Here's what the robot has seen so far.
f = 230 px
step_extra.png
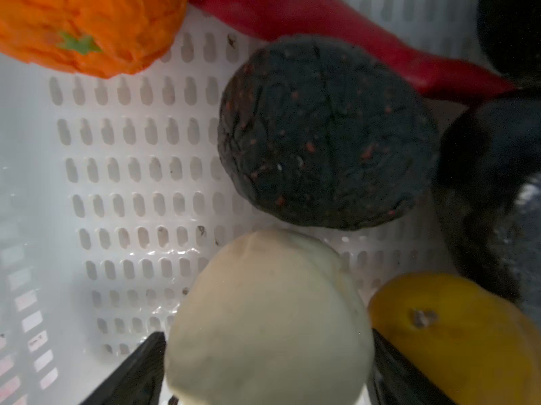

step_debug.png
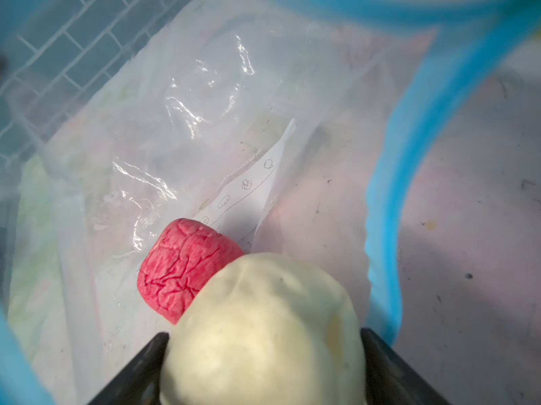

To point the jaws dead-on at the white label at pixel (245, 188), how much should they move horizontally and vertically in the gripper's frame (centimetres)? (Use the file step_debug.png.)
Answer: Left by 1cm / up by 1cm
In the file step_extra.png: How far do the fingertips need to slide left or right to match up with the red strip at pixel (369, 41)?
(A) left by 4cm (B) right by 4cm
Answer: (B) right by 4cm
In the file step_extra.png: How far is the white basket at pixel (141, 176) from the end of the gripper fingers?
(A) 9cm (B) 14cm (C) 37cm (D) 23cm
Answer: (A) 9cm
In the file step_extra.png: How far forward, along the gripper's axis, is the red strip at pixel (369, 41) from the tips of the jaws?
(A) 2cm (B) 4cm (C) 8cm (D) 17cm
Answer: (B) 4cm
